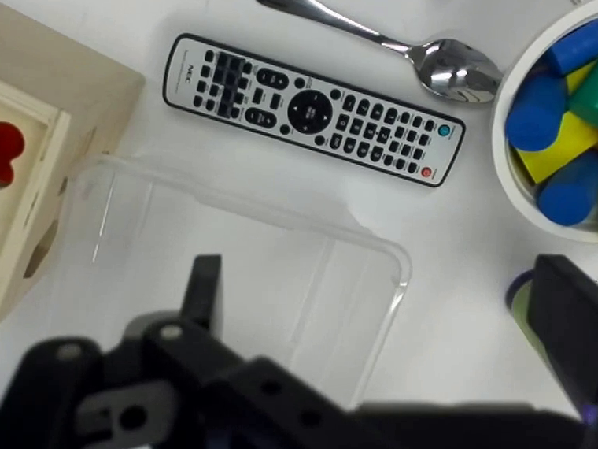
depth of pixel [183, 66] (centimeters): 37
the red button at [426, 172] observed depth (centimeters): 40
sensor-to-remote at [314, 110] distance (centimeters): 38
camera range to the spoon at [341, 20] (centimeters): 38
depth of pixel [277, 231] (centimeters): 43
